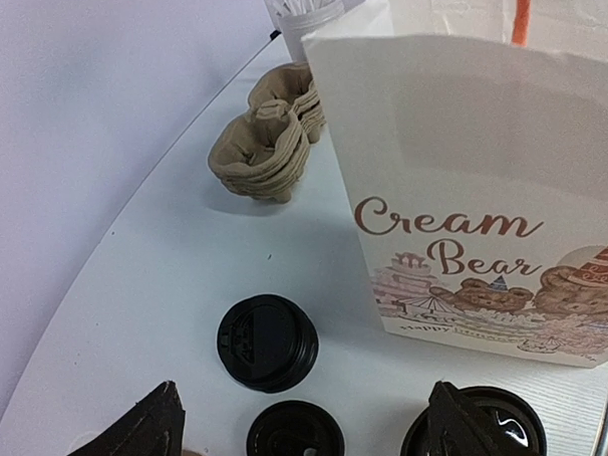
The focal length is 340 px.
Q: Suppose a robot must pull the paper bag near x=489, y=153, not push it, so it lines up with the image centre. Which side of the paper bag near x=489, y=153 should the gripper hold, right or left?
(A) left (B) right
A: (A) left
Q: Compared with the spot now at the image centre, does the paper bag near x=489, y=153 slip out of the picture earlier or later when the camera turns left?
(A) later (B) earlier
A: (B) earlier
